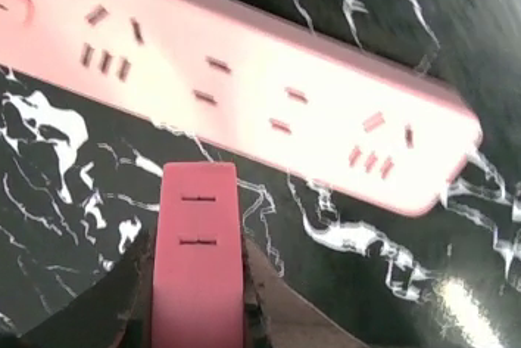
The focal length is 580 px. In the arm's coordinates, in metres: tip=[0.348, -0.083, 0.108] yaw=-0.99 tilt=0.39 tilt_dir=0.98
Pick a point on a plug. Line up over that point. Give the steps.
Plug: at (199, 233)
Where the gripper would land: (231, 143)
Error right in the picture ~ 0.004 m
Error up in the picture ~ 0.025 m (as if seen from straight overhead; perspective puts the point's pixel below the landing spot)
Picture right, in the arm's axes = (cos(yaw), sin(yaw)) = (cos(-0.99), sin(-0.99)) = (0.549, -0.836)
Picture up, in the arm's axes = (-sin(yaw), cos(yaw)) = (0.836, 0.549)
Move = error right * picture right + error up * picture up = 0.004 * (0.549, -0.836) + 0.025 * (0.836, 0.549) = (0.023, 0.010) m
Goal = tip + move = (0.348, -0.083) + (0.023, 0.010) = (0.371, -0.073) m
Distance to move = sqrt(0.023**2 + 0.010**2) = 0.025 m
Lined up before the move (within 0.02 m)? 0.025 >= 0.02, so no
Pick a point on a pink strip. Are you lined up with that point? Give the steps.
Pink strip: at (178, 64)
Where the gripper would land: (231, 143)
Error right in the picture ~ -0.017 m
Error up in the picture ~ 0.028 m
Picture right, in the arm's axes = (cos(yaw), sin(yaw)) = (cos(-0.99), sin(-0.99)) = (0.549, -0.836)
Picture up, in the arm's axes = (-sin(yaw), cos(yaw)) = (0.836, 0.549)
Move = error right * picture right + error up * picture up = -0.017 * (0.549, -0.836) + 0.028 * (0.836, 0.549) = (0.014, 0.030) m
Goal = tip + move = (0.348, -0.083) + (0.014, 0.030) = (0.362, -0.053) m
Distance to move = sqrt(0.014**2 + 0.030**2) = 0.033 m
Lined up (within 0.02 m)? 0.033 >= 0.02, so no
